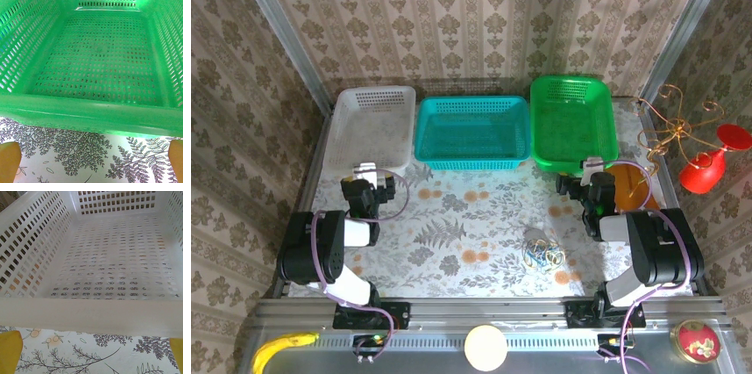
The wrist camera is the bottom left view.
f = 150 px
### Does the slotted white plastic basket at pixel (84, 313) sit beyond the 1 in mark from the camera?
Yes.

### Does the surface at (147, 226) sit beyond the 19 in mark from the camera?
No.

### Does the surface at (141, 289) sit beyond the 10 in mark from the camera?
No.

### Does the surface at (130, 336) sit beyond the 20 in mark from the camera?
No.

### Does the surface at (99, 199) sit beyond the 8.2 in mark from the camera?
Yes.

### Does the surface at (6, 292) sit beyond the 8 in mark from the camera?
No.

